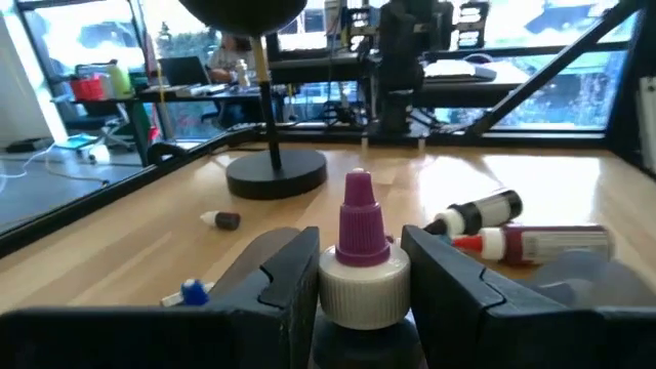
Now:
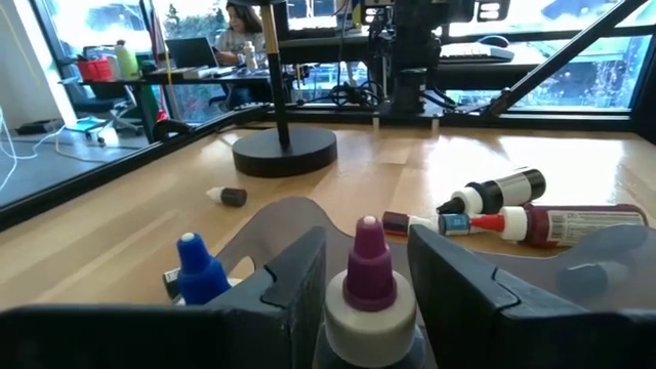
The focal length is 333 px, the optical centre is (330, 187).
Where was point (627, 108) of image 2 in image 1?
[602, 125]
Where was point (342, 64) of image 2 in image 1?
[333, 81]
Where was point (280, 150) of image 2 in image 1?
[272, 173]
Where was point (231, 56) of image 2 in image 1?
[223, 74]
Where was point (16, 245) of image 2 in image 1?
[15, 272]
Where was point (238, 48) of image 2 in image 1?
[230, 66]
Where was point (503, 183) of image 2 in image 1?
[482, 205]
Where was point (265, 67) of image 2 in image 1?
[258, 86]
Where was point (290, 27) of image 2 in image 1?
[281, 48]
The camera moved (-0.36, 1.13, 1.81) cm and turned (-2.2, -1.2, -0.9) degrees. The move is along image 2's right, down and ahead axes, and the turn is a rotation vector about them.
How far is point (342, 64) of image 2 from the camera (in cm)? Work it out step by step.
Match in image 1: (333, 81)
Lens distortion: small
Corrected for the turn = (333, 81) rotated by (2.2, 1.2, 0.9) degrees = (342, 67)
Parallax in y = 67 − 64 = 3 px, too small to triangulate
Depth by eye ≈ 97.6 cm
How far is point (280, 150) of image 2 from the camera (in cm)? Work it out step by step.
Match in image 1: (272, 173)
Lens distortion: small
Corrected for the turn = (272, 173) rotated by (2.2, 1.2, 0.9) degrees = (279, 159)
Parallax in y = 159 − 150 = 9 px, too small to triangulate
Depth by eye ≈ 46.0 cm
